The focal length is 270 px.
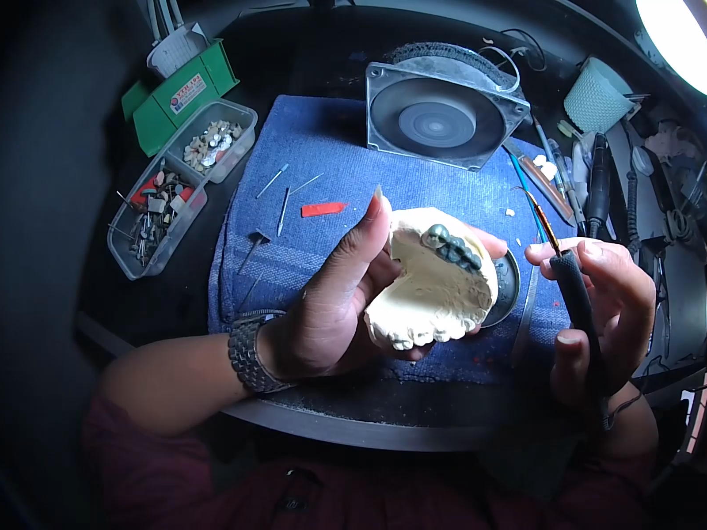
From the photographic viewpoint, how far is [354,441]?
0.661ft

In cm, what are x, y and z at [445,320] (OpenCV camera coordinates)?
(4.7, 2.9, 13.4)

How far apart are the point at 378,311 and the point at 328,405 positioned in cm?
12.6

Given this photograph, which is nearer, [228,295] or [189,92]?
[228,295]

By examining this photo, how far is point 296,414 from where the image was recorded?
0.21m

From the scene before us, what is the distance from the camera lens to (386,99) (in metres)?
0.19

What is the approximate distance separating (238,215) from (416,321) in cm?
19.9

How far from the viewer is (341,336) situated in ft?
0.44

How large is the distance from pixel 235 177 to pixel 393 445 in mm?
310

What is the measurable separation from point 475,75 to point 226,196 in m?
0.26

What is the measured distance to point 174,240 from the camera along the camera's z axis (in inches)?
9.56

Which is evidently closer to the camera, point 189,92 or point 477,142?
point 477,142

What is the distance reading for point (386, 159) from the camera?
0.26 metres

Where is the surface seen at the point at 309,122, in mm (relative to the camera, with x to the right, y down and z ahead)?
(-53, -160, 276)

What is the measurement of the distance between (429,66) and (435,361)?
0.23 meters

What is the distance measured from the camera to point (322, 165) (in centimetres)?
26.1

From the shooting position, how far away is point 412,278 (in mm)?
143

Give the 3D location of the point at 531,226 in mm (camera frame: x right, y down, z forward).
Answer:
(184, -39, 237)

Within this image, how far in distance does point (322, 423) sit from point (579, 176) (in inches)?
15.89

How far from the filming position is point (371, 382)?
21.5 centimetres

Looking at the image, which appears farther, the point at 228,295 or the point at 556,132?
the point at 556,132
